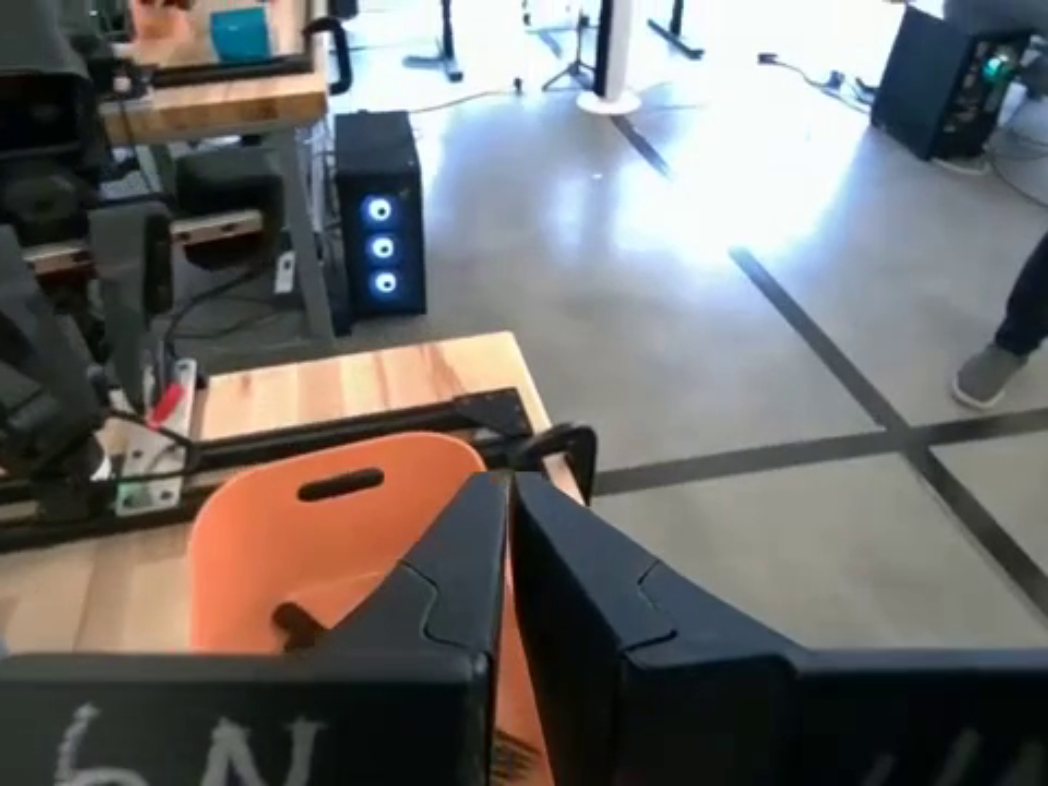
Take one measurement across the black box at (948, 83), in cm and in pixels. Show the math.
Actual size: about 48.2 cm
Edge pixels: (887, 62), (1000, 102)
Size in the image = sqrt((1000 - 887)^2 + (102 - 62)^2) = 120 px
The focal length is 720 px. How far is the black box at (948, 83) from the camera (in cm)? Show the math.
Depth = focal length * actual size / size in the image = 720 * 48.2 / 120 = 289.2 cm
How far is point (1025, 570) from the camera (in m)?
1.472
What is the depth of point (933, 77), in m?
2.926
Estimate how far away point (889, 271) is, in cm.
237.6
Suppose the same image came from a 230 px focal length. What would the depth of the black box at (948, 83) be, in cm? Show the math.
Depth = focal length * actual size / size in the image = 230 * 48.2 / 120 = 92.4 cm
